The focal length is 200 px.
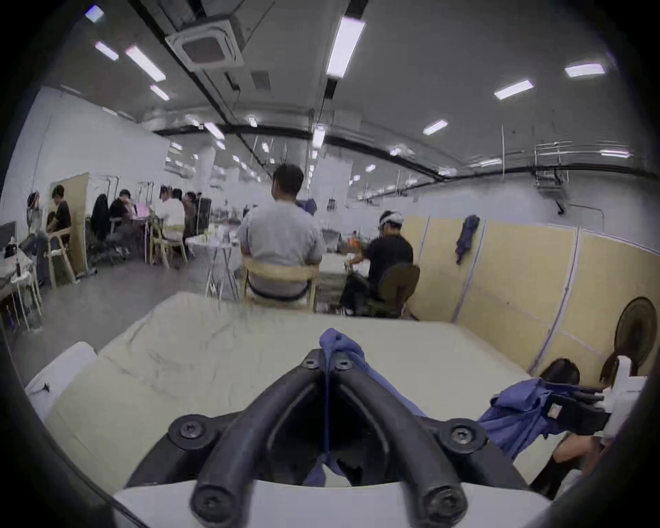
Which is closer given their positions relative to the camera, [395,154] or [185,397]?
[185,397]

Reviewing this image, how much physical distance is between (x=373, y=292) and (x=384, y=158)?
578.1 centimetres

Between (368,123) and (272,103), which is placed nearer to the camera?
(272,103)

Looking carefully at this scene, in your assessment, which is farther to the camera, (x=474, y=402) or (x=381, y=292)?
(x=381, y=292)

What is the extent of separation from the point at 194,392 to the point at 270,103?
739.5 centimetres

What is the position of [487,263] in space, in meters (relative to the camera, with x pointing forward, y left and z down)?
(1.414, -1.440, -0.014)

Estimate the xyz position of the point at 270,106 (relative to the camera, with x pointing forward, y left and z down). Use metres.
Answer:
(4.868, 1.960, -5.241)

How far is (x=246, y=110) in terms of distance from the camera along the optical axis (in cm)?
479.3

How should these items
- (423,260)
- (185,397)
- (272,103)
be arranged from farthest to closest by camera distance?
(272,103) → (423,260) → (185,397)

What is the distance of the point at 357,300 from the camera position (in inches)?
77.43

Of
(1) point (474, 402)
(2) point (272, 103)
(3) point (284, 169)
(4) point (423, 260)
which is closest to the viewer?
(1) point (474, 402)

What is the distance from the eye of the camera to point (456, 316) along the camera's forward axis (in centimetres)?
166.2

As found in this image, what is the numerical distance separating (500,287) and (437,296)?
83.6cm

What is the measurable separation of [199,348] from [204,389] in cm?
20.8

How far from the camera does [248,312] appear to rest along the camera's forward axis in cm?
96.0

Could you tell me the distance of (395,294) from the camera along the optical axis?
1.641m

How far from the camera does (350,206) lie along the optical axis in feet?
21.926

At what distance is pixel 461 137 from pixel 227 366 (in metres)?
8.077

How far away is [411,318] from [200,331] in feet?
7.974

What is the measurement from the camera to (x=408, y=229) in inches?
114.41

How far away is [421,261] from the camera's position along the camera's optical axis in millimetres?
2471

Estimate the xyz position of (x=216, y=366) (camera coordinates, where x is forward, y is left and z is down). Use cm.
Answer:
(54.4, 39.3, 35.3)

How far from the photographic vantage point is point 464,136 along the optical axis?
4.675 metres
